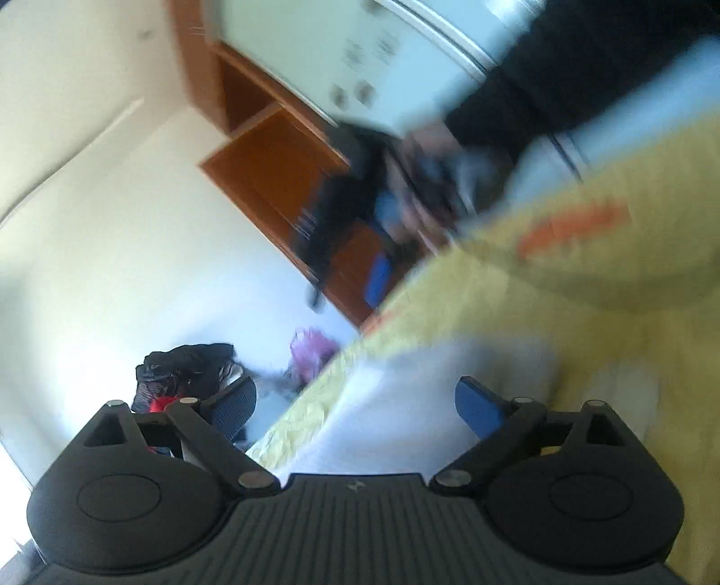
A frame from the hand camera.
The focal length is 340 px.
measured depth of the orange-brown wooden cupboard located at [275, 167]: 2.50 m
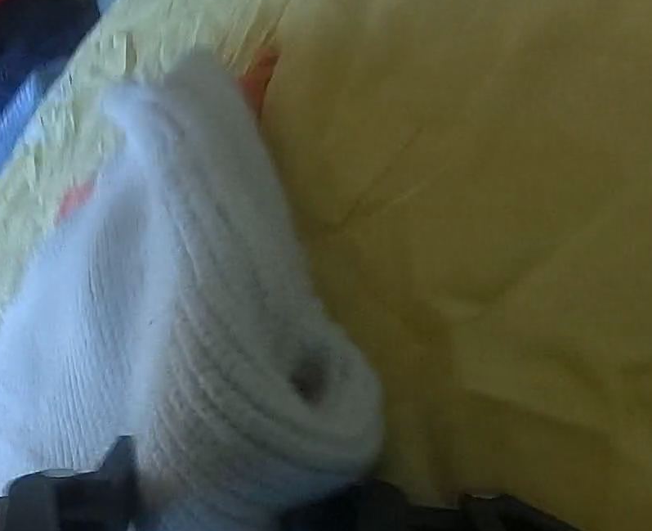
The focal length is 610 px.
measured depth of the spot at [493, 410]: 0.12 m
